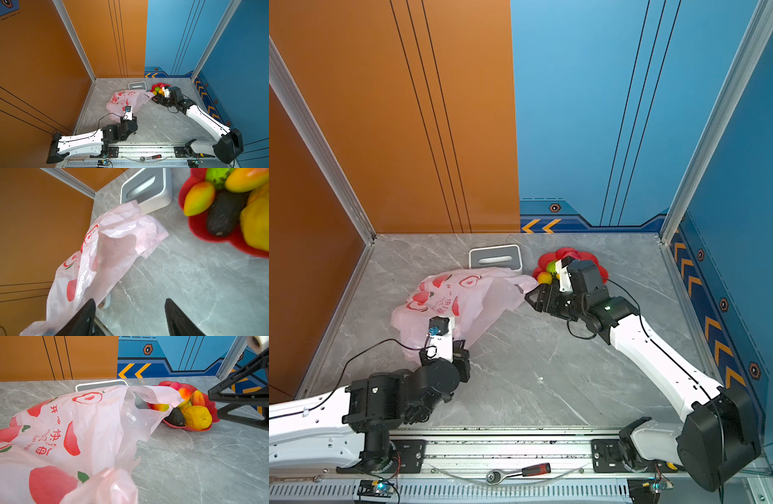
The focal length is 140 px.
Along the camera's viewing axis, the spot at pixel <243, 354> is 0.73 meters out.
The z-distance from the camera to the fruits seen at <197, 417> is 0.41 meters.
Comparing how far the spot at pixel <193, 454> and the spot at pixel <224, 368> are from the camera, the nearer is the spot at pixel <193, 454>.
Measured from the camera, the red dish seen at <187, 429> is 0.44 meters away.
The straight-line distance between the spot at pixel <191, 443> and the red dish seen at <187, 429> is 0.04 meters.
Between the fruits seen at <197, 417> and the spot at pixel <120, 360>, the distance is 0.41 meters.
